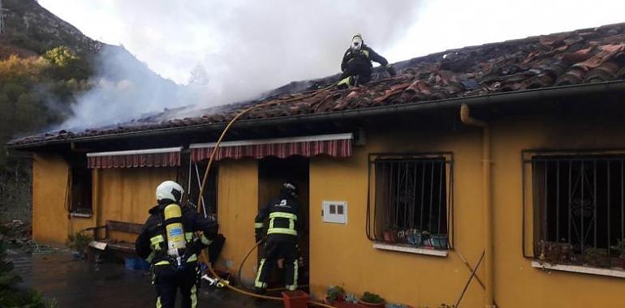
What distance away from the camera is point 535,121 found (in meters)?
5.12

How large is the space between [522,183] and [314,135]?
8.99 feet

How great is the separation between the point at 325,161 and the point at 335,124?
724 millimetres

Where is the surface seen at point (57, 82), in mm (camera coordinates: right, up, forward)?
(-15444, 4346, 29938)

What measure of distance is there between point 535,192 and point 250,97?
7.98 metres

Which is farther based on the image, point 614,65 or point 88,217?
point 88,217

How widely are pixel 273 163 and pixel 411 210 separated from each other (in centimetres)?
286

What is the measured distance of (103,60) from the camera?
37938mm

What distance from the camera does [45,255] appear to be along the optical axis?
11219mm

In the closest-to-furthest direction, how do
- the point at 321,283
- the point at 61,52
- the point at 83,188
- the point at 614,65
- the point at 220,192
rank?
the point at 614,65
the point at 321,283
the point at 220,192
the point at 83,188
the point at 61,52

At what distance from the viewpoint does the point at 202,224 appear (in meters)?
5.36

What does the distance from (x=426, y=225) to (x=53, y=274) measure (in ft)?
23.3

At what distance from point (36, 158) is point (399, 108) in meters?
11.4

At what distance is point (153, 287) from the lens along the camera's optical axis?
8.10 m

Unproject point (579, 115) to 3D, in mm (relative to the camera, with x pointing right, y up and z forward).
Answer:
(2616, 378, 4855)

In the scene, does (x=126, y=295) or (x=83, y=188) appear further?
(x=83, y=188)

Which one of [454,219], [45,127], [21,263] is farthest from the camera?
[45,127]

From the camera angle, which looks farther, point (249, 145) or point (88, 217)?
point (88, 217)

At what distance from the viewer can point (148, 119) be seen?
13.2m

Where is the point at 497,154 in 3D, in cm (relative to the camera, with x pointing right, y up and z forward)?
(201, 0, 539)

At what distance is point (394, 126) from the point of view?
20.3 ft

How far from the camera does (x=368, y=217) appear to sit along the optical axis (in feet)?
21.0

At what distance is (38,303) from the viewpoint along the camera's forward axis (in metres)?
4.11
